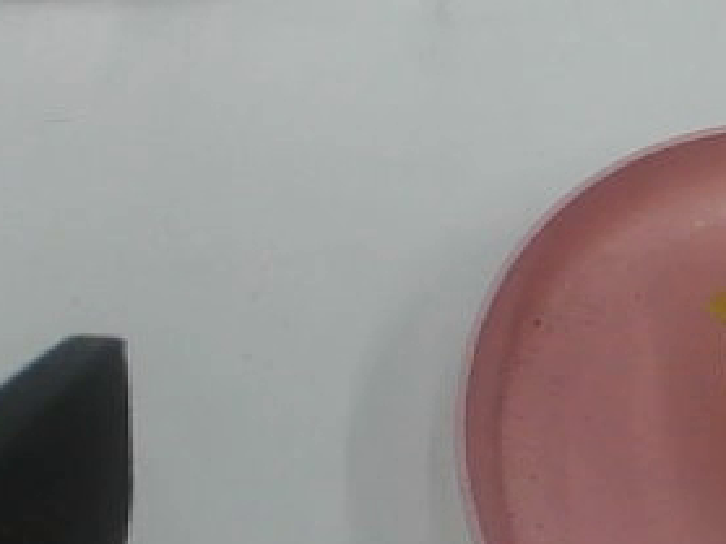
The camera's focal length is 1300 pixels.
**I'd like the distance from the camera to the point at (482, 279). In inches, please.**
17.0 inches

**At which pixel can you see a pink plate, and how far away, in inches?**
(589, 433), 15.3 inches

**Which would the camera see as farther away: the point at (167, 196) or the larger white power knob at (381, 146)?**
no larger white power knob in view

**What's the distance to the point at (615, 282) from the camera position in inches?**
16.3 inches

